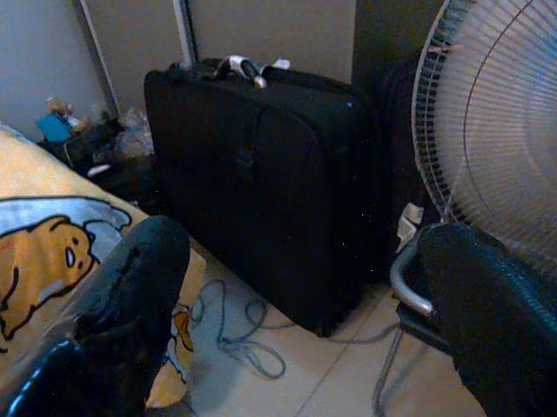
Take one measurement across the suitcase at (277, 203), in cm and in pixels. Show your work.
True size ≈ 53.9 cm
Edge pixels: (258, 89), (297, 322)
Size in pixels = √((297 - 258)² + (322 - 89)²) = 236 px
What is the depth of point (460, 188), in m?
0.450
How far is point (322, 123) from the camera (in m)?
0.585
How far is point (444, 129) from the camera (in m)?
0.437
